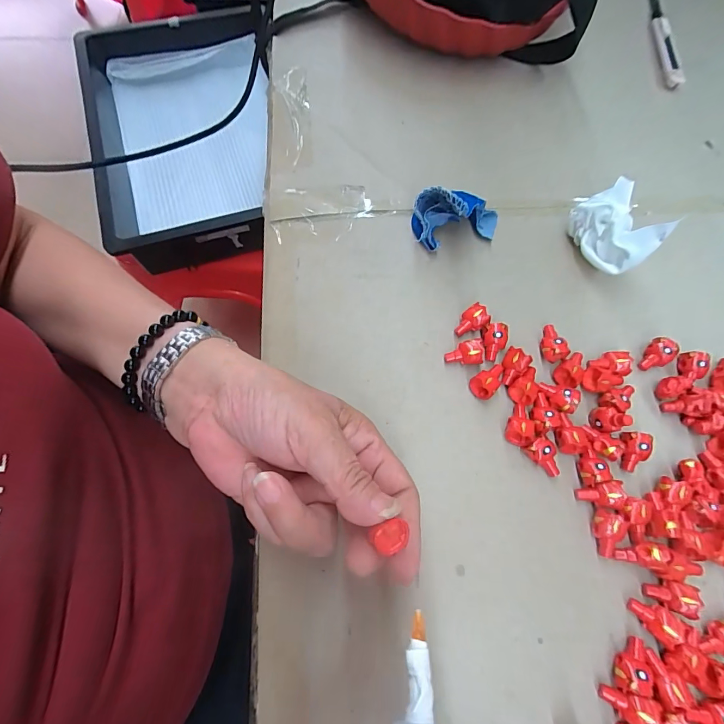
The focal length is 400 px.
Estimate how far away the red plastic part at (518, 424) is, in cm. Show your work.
Edge pixels: (519, 405), (519, 447)
Physical size: about 2.7 cm
Size in pixels = 447 - 405 = 42 px
Distance from the camera = focal length * physical size / size in pixels = 400 * 2.7 / 42 = 25.7 cm
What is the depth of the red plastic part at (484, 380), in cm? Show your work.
Edge pixels: (471, 392), (503, 368)
Physical size: about 2.6 cm
Size in pixels = sqrt((503 - 471)^2 + (392 - 368)^2) = 40 px
Distance from the camera = focal length * physical size / size in pixels = 400 * 2.6 / 40 = 26.0 cm
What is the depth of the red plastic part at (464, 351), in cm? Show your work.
Edge pixels: (444, 355), (484, 355)
Physical size: about 2.7 cm
Size in pixels = 484 - 444 = 40 px
Distance from the camera = focal length * physical size / size in pixels = 400 * 2.7 / 40 = 27.0 cm
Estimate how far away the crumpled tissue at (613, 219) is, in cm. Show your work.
Edge pixels: (576, 198), (645, 259)
Physical size: about 6.6 cm
Size in pixels = sqrt((645 - 576)^2 + (259 - 198)^2) = 92 px
Distance from the camera = focal length * physical size / size in pixels = 400 * 6.6 / 92 = 28.7 cm
